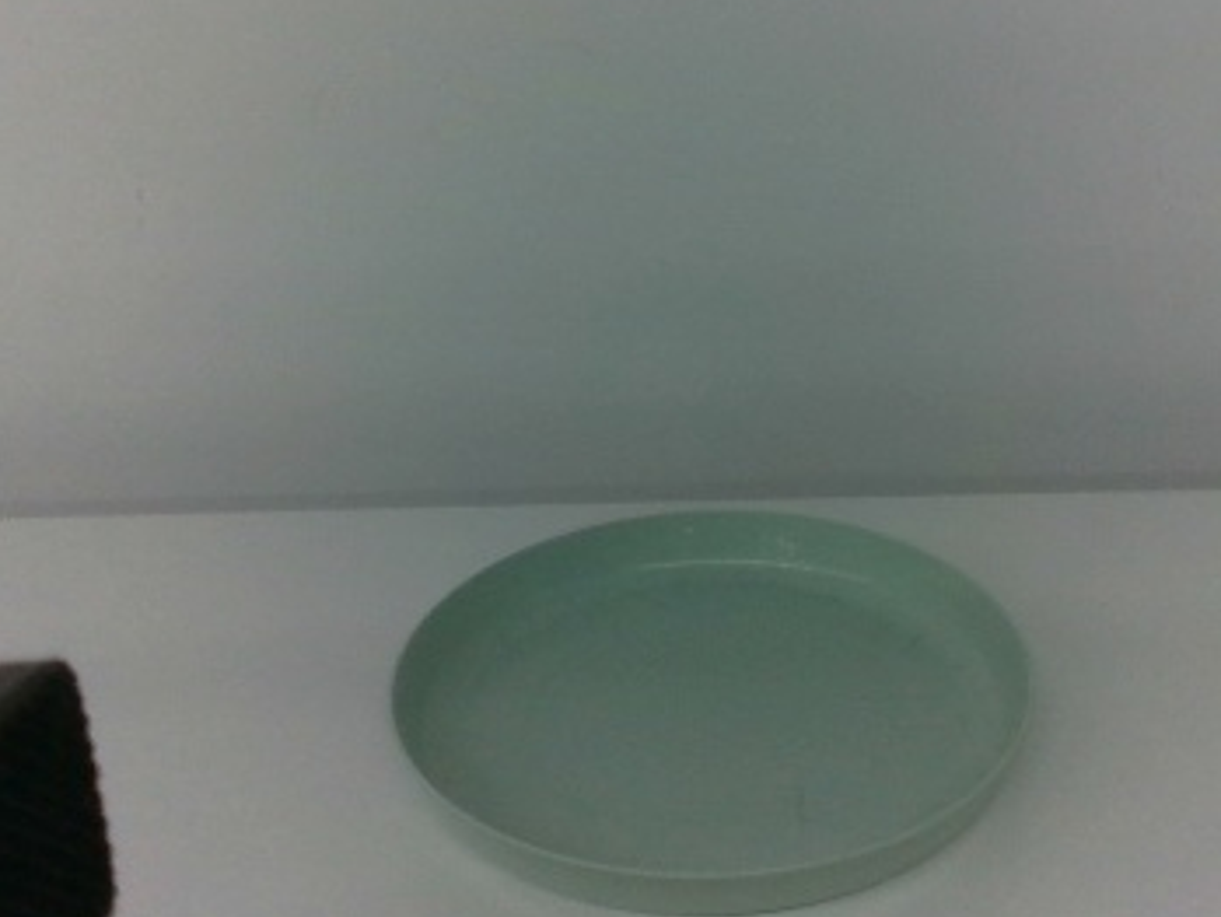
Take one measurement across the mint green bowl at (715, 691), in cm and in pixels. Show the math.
Real span ≈ 18.4 cm
Opposite edges: (393, 712), (1026, 712)
Span in the image = 1026 - 393 = 633 px
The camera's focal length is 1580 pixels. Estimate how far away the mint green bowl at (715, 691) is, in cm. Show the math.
Distance from the camera = focal length × real span / span in the image = 1580 × 18.4 / 633 = 45.9 cm
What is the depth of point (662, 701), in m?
0.47
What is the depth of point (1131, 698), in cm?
48.1
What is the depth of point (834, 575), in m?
0.54
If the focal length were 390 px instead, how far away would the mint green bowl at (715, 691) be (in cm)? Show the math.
Distance from the camera = focal length × real span / span in the image = 390 × 18.4 / 633 = 11.3 cm
